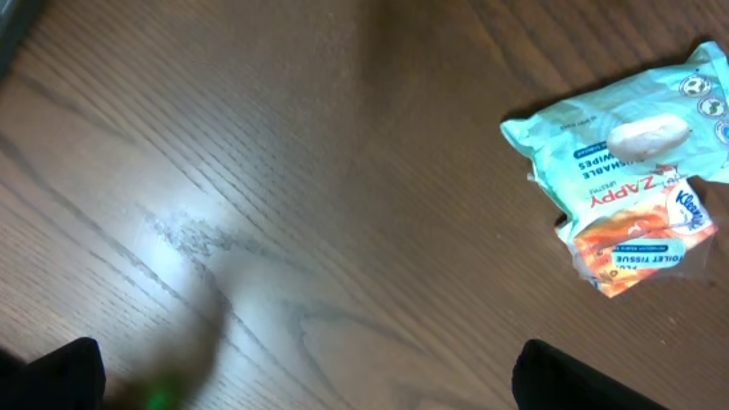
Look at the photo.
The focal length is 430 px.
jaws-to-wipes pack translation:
7.1 in to the right / 0.1 in up / 6.6 in forward.
